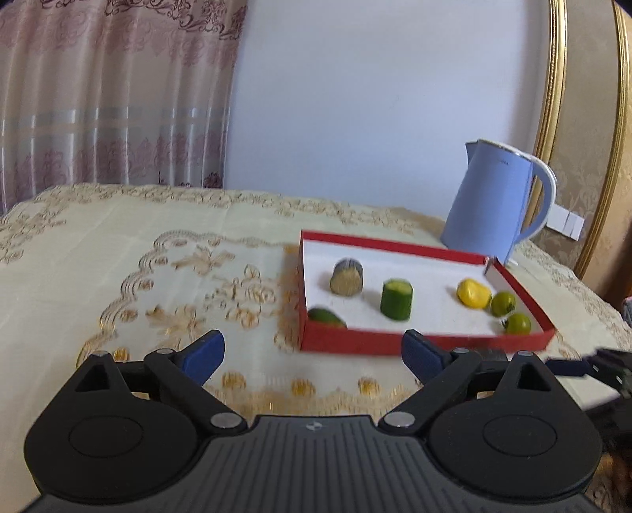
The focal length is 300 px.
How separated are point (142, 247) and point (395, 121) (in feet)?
3.24

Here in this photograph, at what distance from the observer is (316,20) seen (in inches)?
35.11

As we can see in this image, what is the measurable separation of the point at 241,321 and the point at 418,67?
42.52 inches

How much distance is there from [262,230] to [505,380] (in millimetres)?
407

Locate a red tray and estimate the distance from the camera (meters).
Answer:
(444, 323), 0.309 meters

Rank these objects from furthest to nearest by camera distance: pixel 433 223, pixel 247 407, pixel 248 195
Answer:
1. pixel 433 223
2. pixel 248 195
3. pixel 247 407

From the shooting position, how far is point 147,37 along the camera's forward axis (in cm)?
59.9

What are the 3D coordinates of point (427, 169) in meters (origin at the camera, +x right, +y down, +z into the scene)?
(0.433, -0.355, 1.034)

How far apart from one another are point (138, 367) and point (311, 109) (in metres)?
1.19

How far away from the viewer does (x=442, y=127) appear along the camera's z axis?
93.9cm

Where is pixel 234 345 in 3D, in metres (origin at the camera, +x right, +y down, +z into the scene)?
(-0.066, 0.069, 0.233)

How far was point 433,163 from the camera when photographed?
1.01 metres

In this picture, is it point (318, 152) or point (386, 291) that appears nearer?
point (386, 291)

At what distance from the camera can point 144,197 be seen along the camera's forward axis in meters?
0.49

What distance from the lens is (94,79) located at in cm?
56.1

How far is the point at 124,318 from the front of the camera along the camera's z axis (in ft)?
0.74

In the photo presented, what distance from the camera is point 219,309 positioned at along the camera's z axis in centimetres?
26.9

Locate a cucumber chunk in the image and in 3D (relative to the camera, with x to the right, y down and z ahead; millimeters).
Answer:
(396, 299), at (82, 37, 288)
